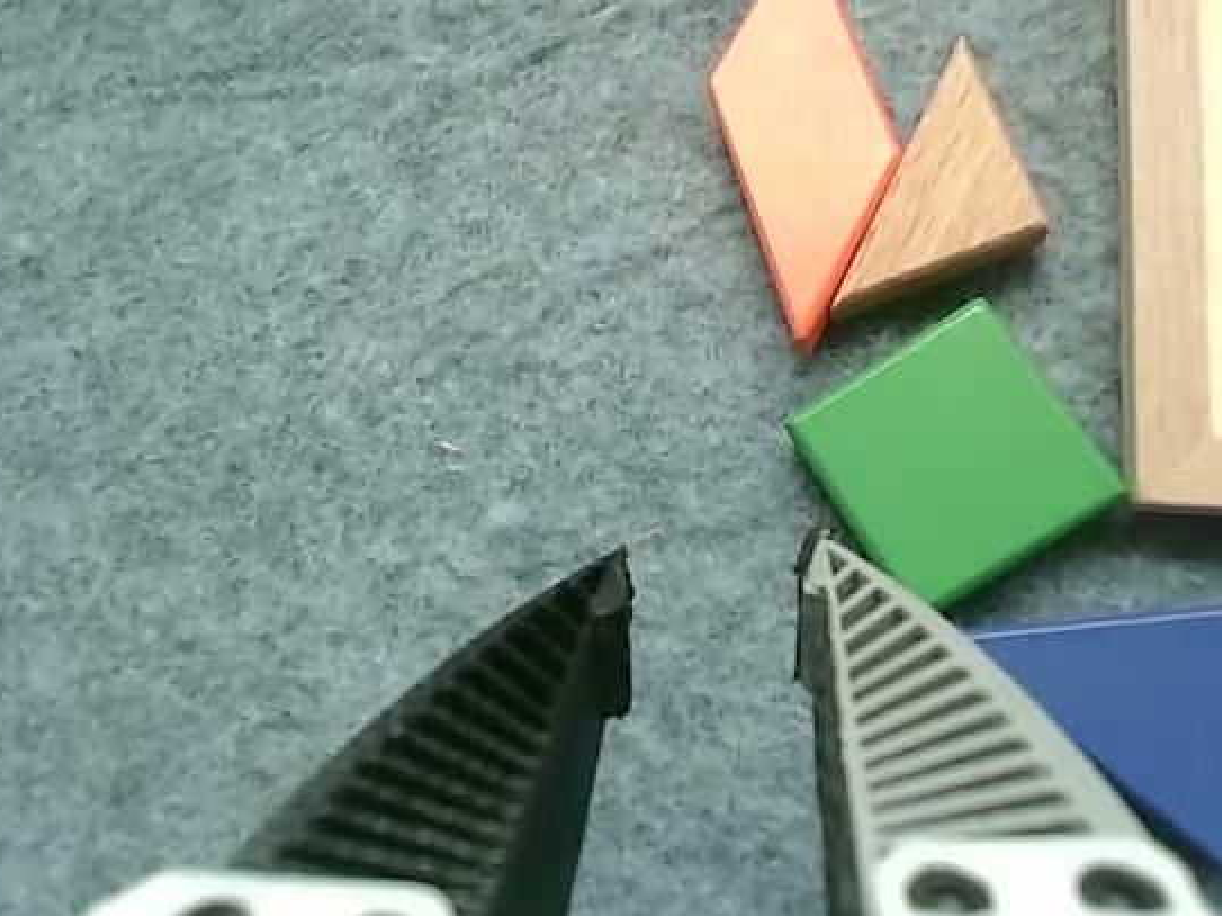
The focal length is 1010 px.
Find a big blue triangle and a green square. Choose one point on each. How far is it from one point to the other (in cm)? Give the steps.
Big blue triangle: at (1214, 712), depth ≈ 13.1 cm
Green square: at (948, 455), depth ≈ 14.6 cm
Gap across the image ≈ 4.4 cm
Depth gap = 14.6 − 13.1 = 1.5 cm
Total distance = √(gap across the image² + depth gap²) = √(4.4² + 1.5²) = 4.6 cm
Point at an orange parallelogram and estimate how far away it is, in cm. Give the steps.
Location: (800, 106)
Opposite edges: (735, 162), (886, 111)
Span in pixels = √((886 − 735)² + (162 − 111)²) = 159 px
Physical span ≈ 2.5 cm
Depth = focal length × physical span ÷ span in pixels = 1010 × 2.5 ÷ 159 = 15.9 cm
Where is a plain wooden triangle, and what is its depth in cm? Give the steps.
Location: (959, 208)
Opposite edges: (895, 176), (1035, 242)
Span in pixels = √((1035 − 895)² + (242 − 176)²) = 155 px
Physical span ≈ 2.3 cm
Depth = focal length × physical span ÷ span in pixels = 1010 × 2.3 ÷ 155 = 15.0 cm
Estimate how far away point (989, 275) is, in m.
0.160
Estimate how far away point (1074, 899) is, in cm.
6.9
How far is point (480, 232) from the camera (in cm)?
18.2
